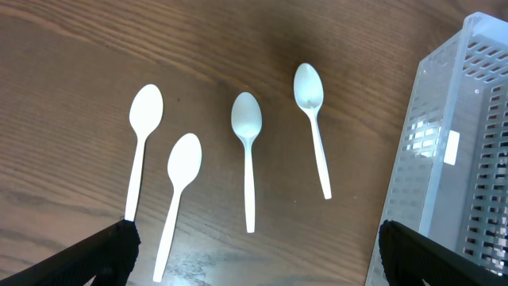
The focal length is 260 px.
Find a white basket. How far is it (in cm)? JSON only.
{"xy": [447, 195], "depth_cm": 32.8}
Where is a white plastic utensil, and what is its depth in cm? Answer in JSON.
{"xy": [307, 86], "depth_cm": 32.2}
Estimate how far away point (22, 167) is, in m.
0.288
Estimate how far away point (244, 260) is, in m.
0.296
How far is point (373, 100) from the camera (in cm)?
34.0
